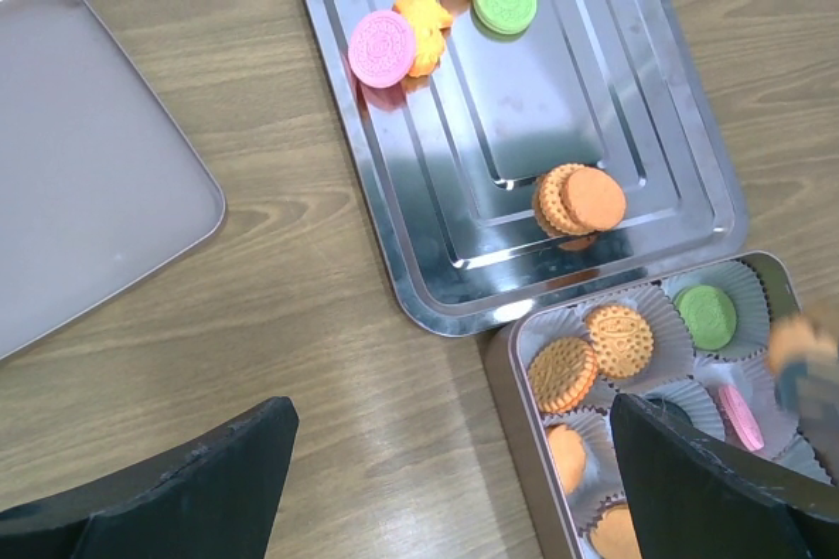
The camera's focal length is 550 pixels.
If the hand sits mid-frame, which side of it, right or left, has less room to spare because of the pink cookie at <736, 418>?
Options: left | right
right
Assuming x increases rightward, does the green cookie at <705, 314> have a smaller x-coordinate than the image's centre pixel?
Options: yes | no
no
Scanning sideways across the image, starting from which edge, left or right, would the green cookie at <705, 314> turn up sooner?
Options: right | left
right
